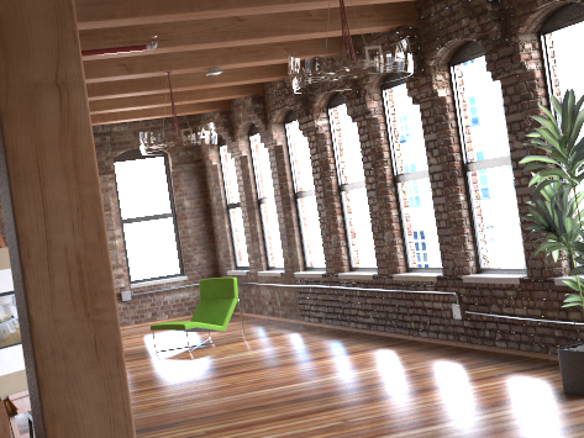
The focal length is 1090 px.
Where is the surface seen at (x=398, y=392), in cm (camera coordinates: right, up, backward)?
(83, -137, -868)

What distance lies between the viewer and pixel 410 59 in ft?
23.2

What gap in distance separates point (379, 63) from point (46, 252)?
382 centimetres

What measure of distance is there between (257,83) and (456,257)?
502 centimetres

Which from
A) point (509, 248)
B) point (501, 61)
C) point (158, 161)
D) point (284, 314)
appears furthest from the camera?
point (158, 161)

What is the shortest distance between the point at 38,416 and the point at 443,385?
567 cm

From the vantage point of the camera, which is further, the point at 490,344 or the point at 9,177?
the point at 490,344

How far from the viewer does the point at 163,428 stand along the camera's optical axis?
841 centimetres

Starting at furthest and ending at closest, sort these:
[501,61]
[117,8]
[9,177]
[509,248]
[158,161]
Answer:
[158,161] > [509,248] > [501,61] > [117,8] > [9,177]

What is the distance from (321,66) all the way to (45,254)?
3734 millimetres

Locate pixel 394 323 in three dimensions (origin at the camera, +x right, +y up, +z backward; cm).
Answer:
(110, -114, -1201)

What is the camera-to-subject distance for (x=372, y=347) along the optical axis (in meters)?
11.5

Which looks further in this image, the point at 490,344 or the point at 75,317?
the point at 490,344

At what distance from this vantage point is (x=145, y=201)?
1766 cm

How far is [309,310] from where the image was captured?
47.0 feet

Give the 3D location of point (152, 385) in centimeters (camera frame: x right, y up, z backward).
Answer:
(-138, -165, -1076)

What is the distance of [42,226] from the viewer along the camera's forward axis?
11.3 feet

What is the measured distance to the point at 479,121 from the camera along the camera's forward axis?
33.6 ft

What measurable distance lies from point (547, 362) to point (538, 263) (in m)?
0.82

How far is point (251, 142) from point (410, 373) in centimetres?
707

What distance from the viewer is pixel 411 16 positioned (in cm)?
1056

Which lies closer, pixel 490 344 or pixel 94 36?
pixel 94 36

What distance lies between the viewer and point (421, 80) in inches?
419
